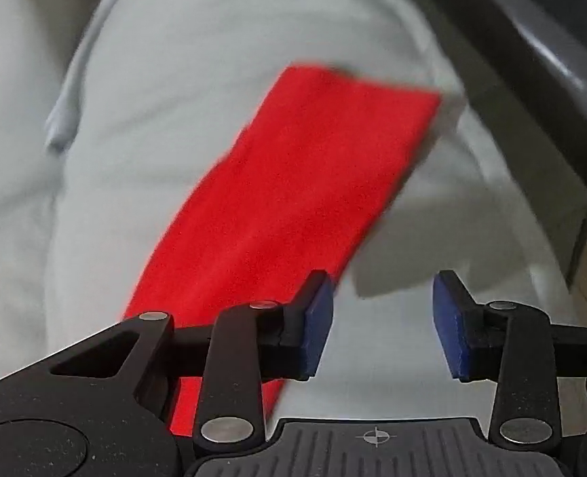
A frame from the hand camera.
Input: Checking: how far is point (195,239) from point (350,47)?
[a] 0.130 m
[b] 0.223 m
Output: [a] 0.130 m
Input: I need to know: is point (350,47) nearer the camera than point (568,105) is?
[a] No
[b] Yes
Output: [b] Yes
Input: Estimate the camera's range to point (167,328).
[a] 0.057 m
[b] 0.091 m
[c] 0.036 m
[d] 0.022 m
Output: [b] 0.091 m
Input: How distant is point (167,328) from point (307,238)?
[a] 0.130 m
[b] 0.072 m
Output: [a] 0.130 m
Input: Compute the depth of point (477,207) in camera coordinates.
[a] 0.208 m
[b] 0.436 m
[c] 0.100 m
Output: [a] 0.208 m
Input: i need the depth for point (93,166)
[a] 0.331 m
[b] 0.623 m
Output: [a] 0.331 m
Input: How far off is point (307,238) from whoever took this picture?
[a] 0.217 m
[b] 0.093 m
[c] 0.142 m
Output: [a] 0.217 m
